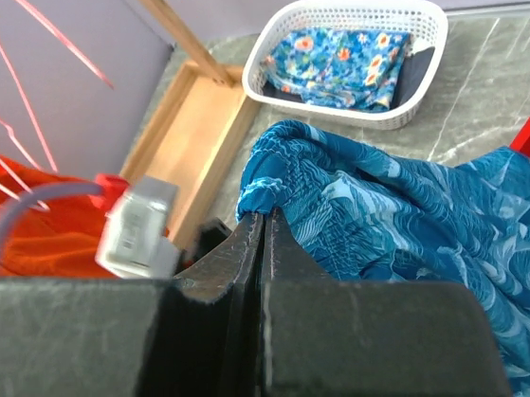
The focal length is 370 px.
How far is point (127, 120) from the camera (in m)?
0.973
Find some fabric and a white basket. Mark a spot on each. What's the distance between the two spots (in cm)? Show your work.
Fabric: at (336, 69), depth ≈ 71.0 cm
White basket: at (418, 17), depth ≈ 64.7 cm
Difference in the image plane ≈ 15.5 cm
Depth difference = 71.0 - 64.7 = 6.3 cm
Distance = √(difference in the image plane² + depth difference²) = √(15.5² + 6.3²) = 16.7 cm
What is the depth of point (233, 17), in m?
0.890
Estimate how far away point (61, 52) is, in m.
0.808
